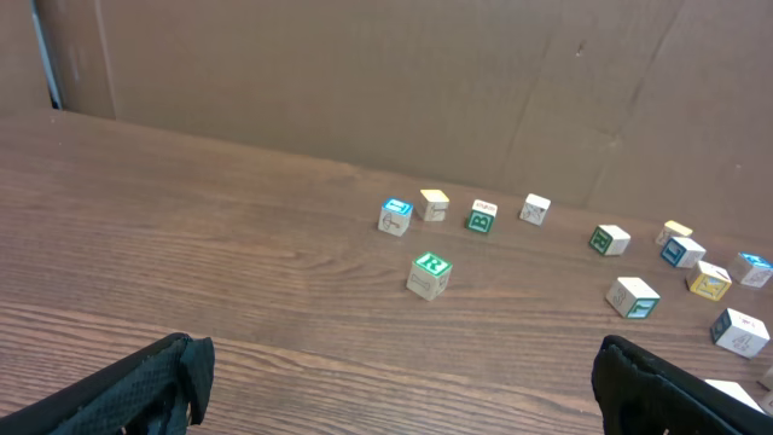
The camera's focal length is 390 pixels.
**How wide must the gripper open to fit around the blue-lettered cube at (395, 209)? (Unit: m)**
approximately 0.036 m

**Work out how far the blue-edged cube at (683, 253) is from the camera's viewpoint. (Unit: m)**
approximately 0.496 m

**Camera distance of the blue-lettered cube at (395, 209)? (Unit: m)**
approximately 0.450 m

